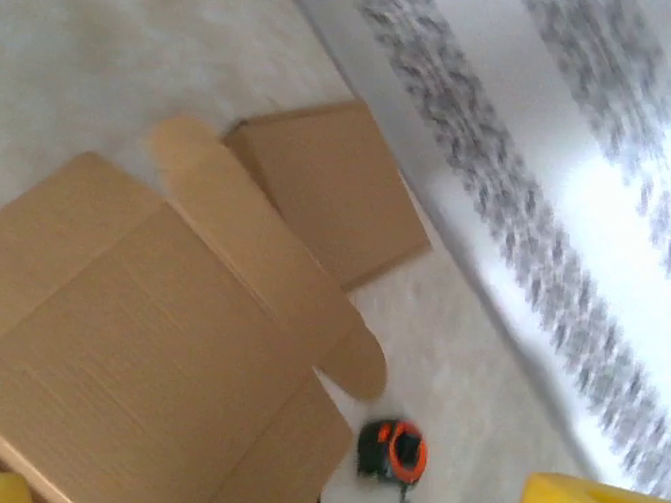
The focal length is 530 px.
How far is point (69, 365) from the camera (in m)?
0.272
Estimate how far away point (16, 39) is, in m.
0.361
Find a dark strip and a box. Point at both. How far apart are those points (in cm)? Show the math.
Dark strip: at (403, 16), depth ≈ 52.2 cm
Box: at (322, 164), depth ≈ 43.1 cm
Difference across the image ≈ 19.2 cm
Depth difference = 52.2 - 43.1 = 9.1 cm
Straight-line distance = sqrt(difference across the image^2 + depth difference^2) = sqrt(19.2^2 + 9.1^2) = 21.2 cm
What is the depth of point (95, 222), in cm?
28.8
